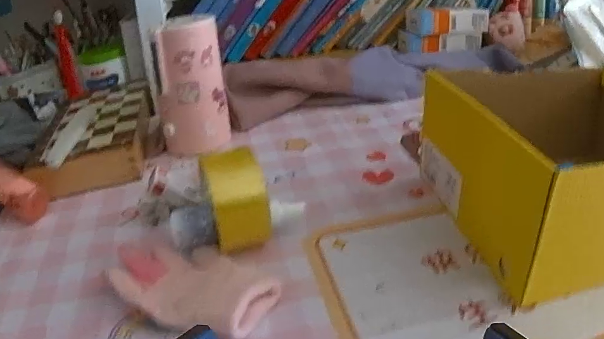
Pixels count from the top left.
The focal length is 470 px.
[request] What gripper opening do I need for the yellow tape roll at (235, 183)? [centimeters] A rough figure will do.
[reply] 4 cm
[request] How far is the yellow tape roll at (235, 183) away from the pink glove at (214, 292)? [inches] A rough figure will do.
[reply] 3 in
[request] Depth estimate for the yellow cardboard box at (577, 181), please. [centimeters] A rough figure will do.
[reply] 27 cm
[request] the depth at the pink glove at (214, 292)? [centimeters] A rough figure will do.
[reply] 33 cm
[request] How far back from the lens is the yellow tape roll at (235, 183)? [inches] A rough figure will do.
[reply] 13 in
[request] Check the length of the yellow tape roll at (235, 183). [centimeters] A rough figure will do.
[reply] 8 cm
